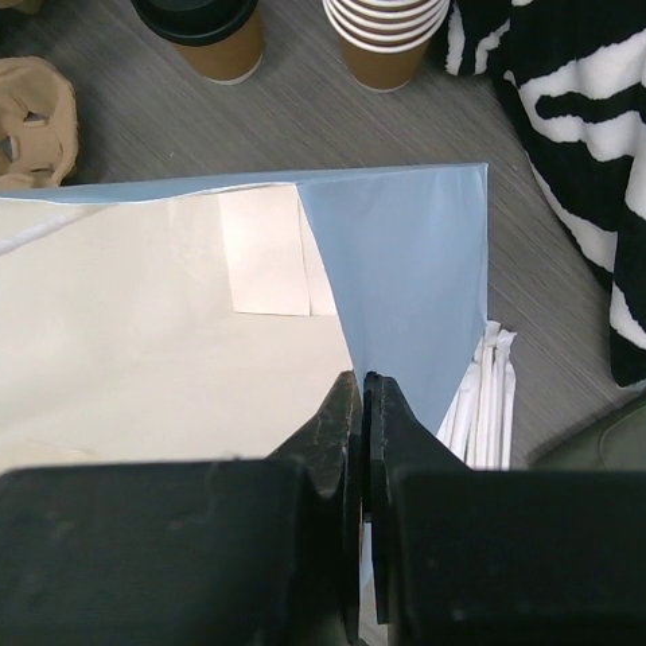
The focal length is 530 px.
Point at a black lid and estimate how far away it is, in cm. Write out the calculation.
Position in the image: (197, 23)
Edges: (146, 23), (244, 23)
Size in pixels = 244 - 146 = 98 px
Actual size: about 6.6 cm
Distance = focal length * actual size / size in pixels = 530 * 6.6 / 98 = 35.7 cm
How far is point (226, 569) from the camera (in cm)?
3.1
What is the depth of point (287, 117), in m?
0.444
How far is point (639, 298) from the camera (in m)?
0.378
